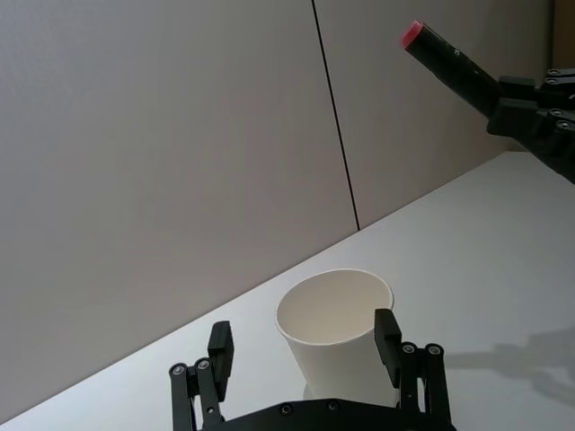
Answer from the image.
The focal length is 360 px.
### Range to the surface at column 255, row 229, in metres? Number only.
0.506

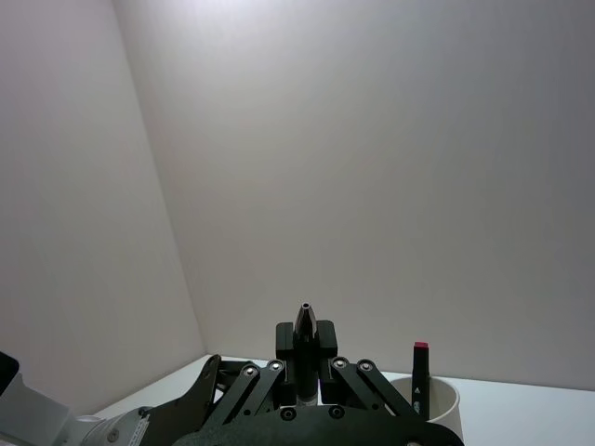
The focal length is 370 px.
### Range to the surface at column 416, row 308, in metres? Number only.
0.585

